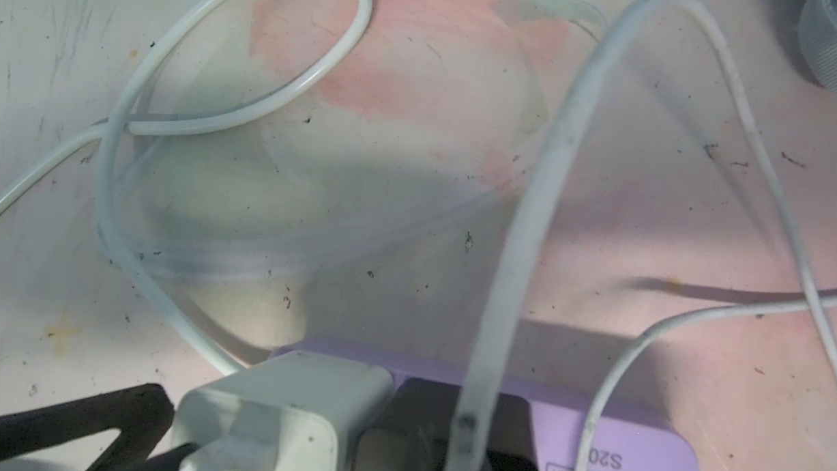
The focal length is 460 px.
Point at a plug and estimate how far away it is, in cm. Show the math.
Location: (297, 405)
Edge pixels: (204, 386), (348, 460)
Apparent size = √((348 − 204)² + (460 − 386)²) = 162 px
Physical size ≈ 4.2 cm
Distance from the camera = focal length × physical size ÷ apparent size = 460 × 4.2 ÷ 162 = 11.9 cm
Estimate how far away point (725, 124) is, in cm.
19.6
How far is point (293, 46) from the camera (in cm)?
24.4
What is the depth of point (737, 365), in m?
0.179
